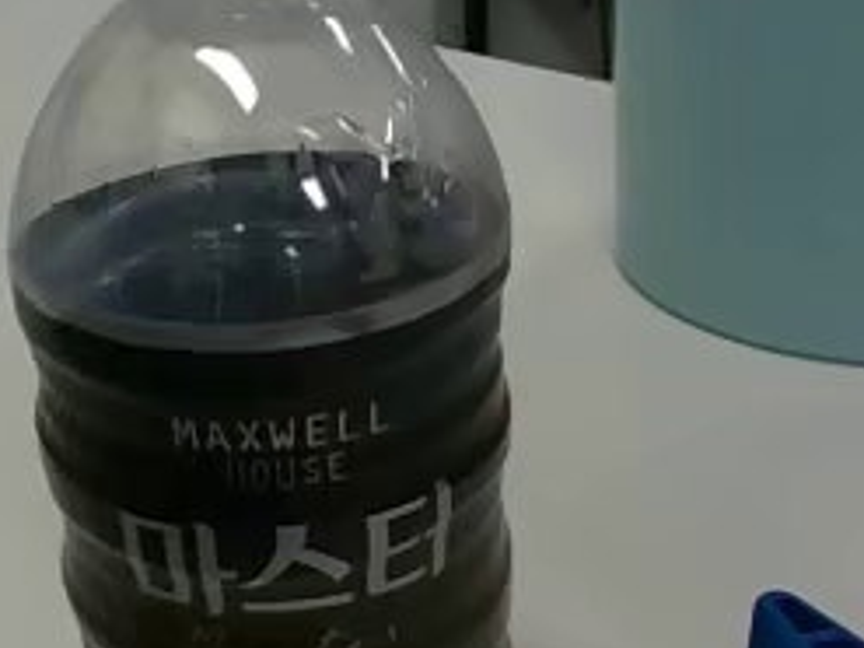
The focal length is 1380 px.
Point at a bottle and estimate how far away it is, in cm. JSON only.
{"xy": [257, 274], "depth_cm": 16.1}
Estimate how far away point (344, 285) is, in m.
0.162
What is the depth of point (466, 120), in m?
0.181
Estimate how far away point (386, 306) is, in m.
0.164
